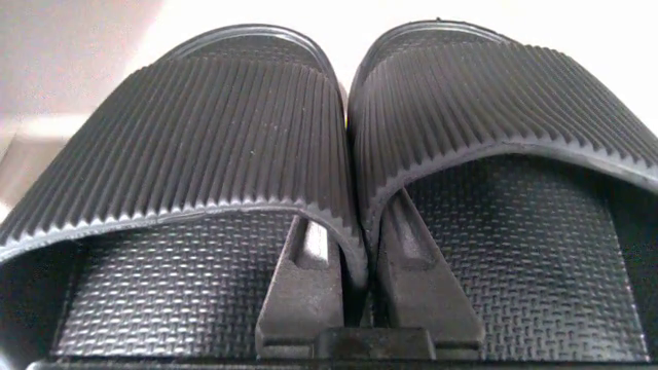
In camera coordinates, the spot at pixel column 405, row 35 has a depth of 18 cm.
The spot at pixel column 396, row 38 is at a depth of 17 cm.
